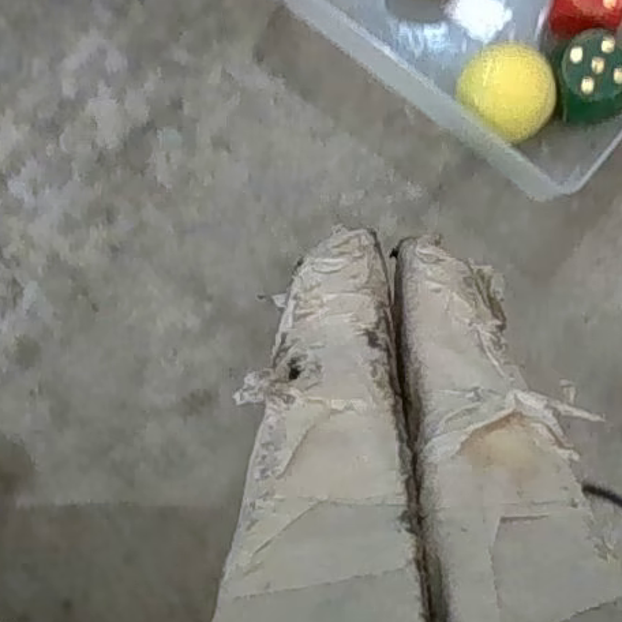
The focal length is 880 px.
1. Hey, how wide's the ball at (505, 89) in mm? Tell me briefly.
About 63 millimetres.
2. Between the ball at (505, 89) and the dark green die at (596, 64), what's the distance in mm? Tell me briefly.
roughly 61 millimetres
